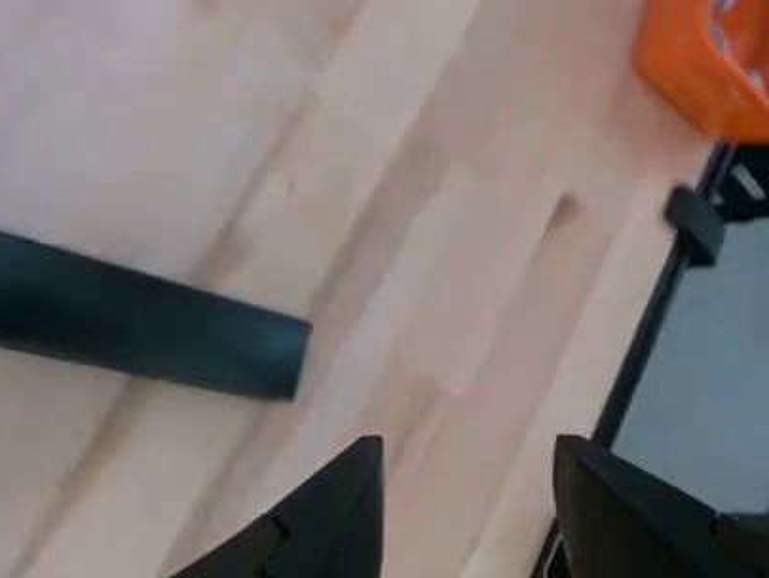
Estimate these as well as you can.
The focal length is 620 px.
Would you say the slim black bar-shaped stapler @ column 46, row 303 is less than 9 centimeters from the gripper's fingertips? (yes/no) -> no
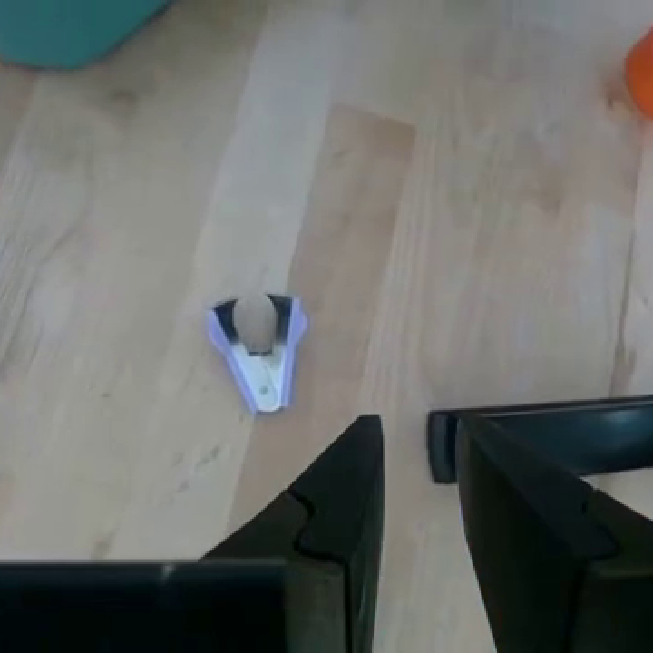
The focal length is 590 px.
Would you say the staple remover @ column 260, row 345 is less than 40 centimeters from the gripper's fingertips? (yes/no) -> yes
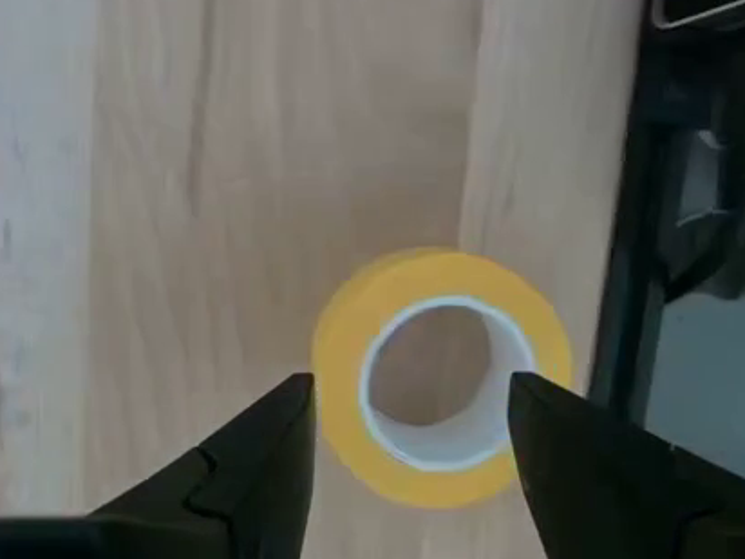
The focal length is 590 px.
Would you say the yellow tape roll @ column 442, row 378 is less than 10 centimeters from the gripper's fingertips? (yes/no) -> yes
